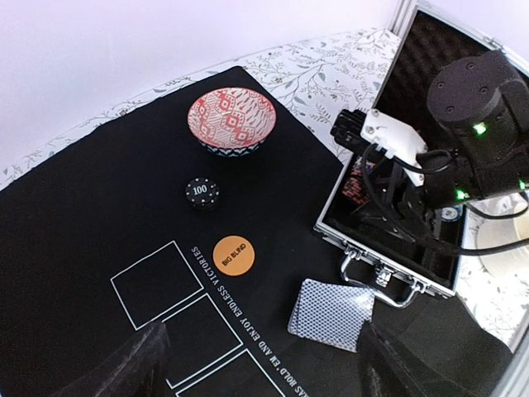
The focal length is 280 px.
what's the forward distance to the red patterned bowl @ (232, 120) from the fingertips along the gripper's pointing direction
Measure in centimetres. 36.1cm.
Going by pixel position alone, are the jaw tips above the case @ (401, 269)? No.
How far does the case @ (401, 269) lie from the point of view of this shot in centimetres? 29.7cm.
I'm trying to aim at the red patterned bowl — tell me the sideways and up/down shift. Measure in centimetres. 4.6cm left; 1.1cm up.
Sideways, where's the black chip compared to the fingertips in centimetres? 7.6cm left.
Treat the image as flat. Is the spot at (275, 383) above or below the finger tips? Below.
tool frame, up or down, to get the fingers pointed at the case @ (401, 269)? Down.
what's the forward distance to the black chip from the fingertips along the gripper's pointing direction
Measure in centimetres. 25.3cm.
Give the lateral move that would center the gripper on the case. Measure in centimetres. 16.3cm right.
